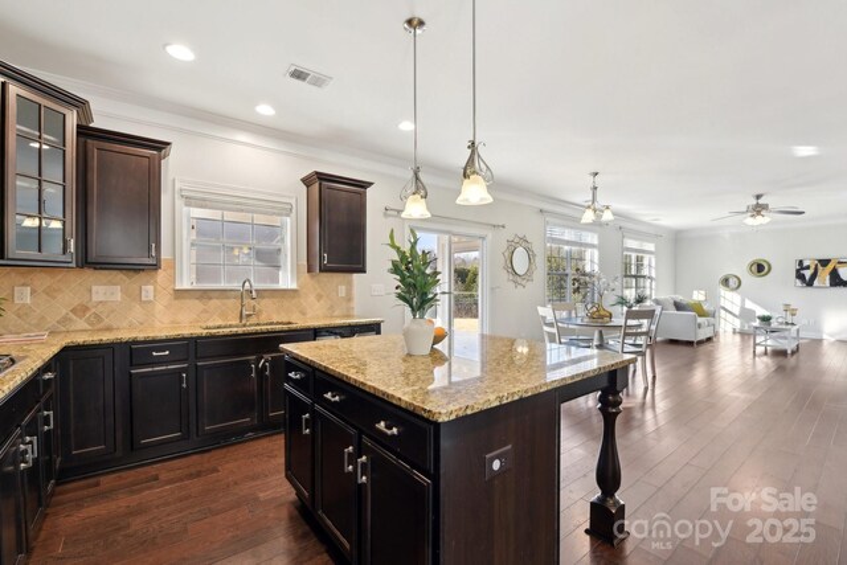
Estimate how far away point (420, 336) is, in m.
1.953
